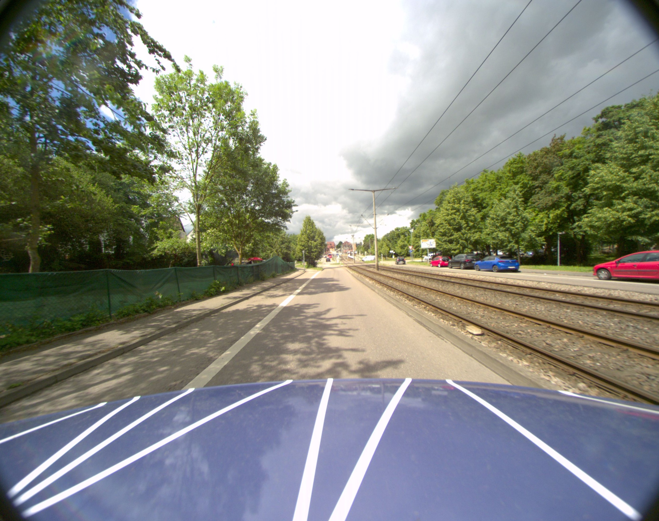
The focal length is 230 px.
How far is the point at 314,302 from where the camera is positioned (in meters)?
9.38

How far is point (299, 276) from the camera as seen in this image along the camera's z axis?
2402cm

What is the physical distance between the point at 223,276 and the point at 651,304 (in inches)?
616

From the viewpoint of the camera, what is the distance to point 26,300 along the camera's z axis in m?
4.44

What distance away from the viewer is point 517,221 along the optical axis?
70.7 feet

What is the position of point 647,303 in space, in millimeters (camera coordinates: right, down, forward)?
(9090, 1171, 6644)

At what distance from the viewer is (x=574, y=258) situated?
29.2 metres

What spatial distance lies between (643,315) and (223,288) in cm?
1456

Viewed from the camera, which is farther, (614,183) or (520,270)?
(520,270)

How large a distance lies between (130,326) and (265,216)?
35.5 feet

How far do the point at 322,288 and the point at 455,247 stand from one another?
24349 millimetres

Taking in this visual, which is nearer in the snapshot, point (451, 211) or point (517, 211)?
point (517, 211)

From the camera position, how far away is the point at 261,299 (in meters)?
10.8

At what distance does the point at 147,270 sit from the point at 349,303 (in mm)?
25826

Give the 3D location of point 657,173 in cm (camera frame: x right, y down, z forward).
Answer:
(1683, -459, 1193)

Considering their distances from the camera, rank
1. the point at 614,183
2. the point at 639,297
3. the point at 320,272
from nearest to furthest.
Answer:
the point at 639,297
the point at 614,183
the point at 320,272

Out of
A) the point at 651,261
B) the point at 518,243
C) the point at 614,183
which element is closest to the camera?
the point at 651,261

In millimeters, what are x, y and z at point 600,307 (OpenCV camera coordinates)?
(7980, 1326, 6839)

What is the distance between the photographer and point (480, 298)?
8.99 meters

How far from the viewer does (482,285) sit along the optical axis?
41.3 ft

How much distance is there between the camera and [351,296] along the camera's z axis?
35.0ft

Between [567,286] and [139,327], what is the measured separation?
16.8 m

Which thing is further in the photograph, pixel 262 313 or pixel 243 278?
pixel 243 278
